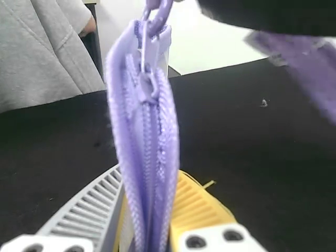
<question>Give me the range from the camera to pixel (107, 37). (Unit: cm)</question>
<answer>167.1 cm.</answer>
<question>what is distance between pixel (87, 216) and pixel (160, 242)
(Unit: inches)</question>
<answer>1.2 in.</answer>
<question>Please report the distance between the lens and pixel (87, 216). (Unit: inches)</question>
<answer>3.6 in.</answer>
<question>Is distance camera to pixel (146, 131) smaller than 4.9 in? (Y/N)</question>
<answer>Y.</answer>
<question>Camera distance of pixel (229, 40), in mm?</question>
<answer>912 mm.</answer>
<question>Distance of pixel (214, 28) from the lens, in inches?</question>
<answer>38.4 in.</answer>
